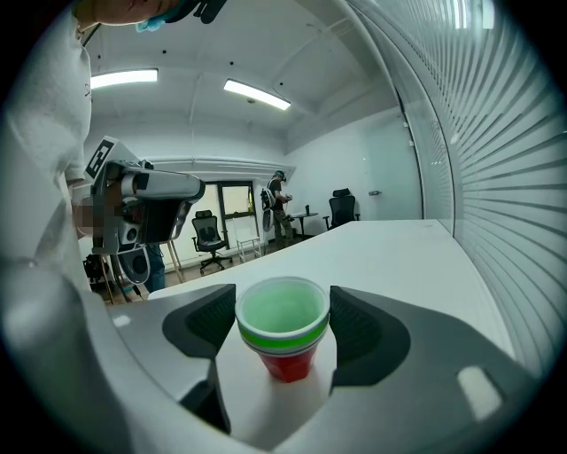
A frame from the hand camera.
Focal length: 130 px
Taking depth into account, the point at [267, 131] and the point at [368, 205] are 3.46 meters apart.
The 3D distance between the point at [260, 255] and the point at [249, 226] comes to 0.75 meters.
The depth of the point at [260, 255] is 2.82 meters.
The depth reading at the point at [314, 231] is 3.67 meters.
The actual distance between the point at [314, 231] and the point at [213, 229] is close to 2.56 meters.
